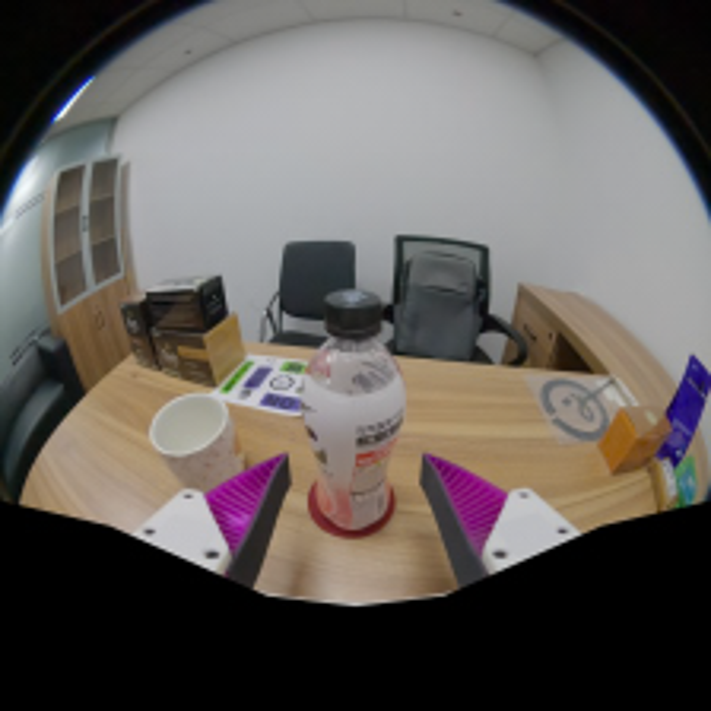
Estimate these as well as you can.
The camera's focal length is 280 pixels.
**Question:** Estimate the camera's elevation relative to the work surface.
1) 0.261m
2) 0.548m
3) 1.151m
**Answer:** 1

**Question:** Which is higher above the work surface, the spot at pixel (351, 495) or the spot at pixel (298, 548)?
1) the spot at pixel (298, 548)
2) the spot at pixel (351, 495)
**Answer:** 2

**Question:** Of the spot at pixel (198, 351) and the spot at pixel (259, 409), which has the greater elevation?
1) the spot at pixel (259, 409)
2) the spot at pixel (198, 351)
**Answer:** 2

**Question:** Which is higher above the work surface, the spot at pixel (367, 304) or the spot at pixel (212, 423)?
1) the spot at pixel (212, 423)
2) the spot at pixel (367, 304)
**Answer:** 2

